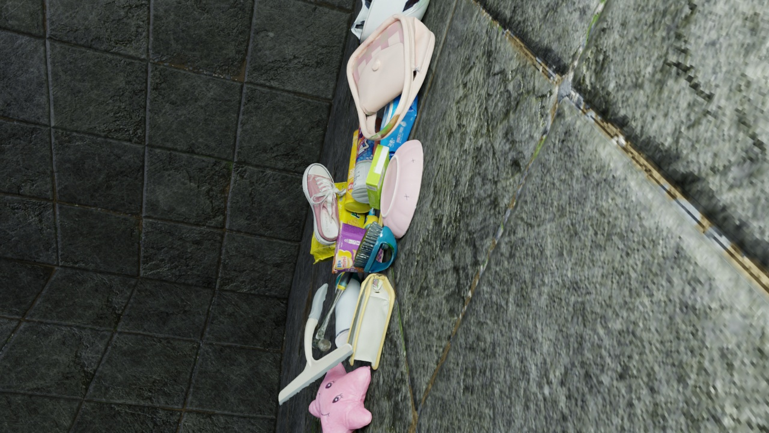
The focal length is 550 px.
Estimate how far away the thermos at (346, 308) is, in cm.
126.8
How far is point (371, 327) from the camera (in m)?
1.06
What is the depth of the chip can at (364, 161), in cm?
134.4
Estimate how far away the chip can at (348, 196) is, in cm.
142.5
